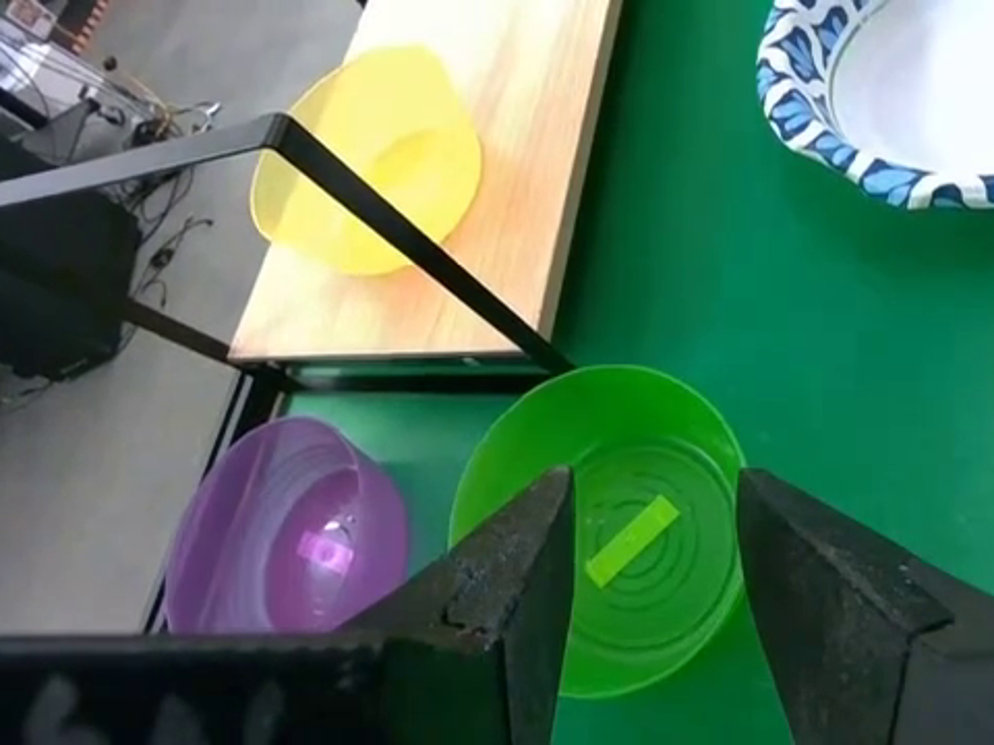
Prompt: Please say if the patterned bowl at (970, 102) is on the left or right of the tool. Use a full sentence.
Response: Relative to my fingers, the patterned bowl at (970, 102) is on my right.

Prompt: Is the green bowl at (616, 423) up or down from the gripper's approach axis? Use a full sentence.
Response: In gripper coordinates, the vertical direction toward the green bowl at (616, 423) is down.

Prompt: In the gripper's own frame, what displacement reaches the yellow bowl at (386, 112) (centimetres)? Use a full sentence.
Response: The hand-frame displacement from the fingertips to the yellow bowl at (386, 112) is 12.5 cm left, 6.8 cm up and 29.4 cm forward.

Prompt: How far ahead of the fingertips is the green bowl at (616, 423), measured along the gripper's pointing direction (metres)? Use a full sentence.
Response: The forward distance from the fingertips along the approach axis to the green bowl at (616, 423) is 0.166 m.

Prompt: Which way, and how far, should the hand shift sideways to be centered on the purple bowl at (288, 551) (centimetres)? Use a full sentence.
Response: Measured sideways from the fingers, the position of the purple bowl at (288, 551) is 17.1 cm left.

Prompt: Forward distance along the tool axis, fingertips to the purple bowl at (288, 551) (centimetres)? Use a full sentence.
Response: Only counting the approach direction, the purple bowl at (288, 551) is forward of the fingertip plane by 19.9 cm.

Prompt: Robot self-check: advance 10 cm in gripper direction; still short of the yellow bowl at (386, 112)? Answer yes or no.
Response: yes

